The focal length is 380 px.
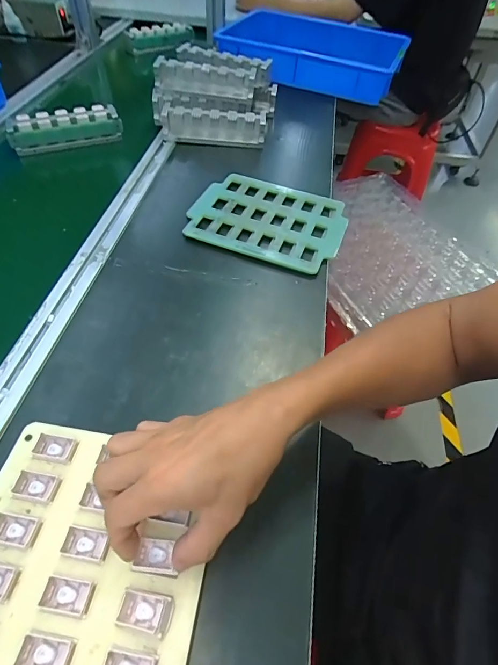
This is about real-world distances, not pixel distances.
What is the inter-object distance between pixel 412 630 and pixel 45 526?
0.303 m

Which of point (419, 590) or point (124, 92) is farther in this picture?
point (124, 92)

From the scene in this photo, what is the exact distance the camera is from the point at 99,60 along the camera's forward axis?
102.3cm

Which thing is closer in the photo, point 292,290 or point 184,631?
point 184,631

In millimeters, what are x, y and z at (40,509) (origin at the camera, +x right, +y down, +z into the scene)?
(-162, 138, 294)

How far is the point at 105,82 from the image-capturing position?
1062 mm

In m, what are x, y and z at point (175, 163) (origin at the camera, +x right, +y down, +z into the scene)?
(-0.137, -0.313, 0.699)

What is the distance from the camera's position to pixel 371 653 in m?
0.327

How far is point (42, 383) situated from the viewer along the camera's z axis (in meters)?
0.391

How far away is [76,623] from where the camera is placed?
0.252m

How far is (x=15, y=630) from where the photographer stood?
0.249m

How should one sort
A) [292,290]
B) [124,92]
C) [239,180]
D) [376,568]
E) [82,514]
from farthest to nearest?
[124,92]
[239,180]
[292,290]
[376,568]
[82,514]

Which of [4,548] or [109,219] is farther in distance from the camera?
[109,219]

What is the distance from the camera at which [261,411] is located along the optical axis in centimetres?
26.0

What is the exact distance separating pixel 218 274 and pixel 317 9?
1.315m

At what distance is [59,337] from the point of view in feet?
1.388

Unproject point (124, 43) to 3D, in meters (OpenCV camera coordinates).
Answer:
(-0.344, -0.800, 1.044)

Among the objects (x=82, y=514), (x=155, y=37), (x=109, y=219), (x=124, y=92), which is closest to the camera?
(x=82, y=514)

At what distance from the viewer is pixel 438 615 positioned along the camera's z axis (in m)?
0.291

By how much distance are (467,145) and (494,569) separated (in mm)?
2247

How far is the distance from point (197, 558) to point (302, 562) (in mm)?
109

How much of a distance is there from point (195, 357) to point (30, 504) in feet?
0.645

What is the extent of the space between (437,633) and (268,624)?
0.423 feet
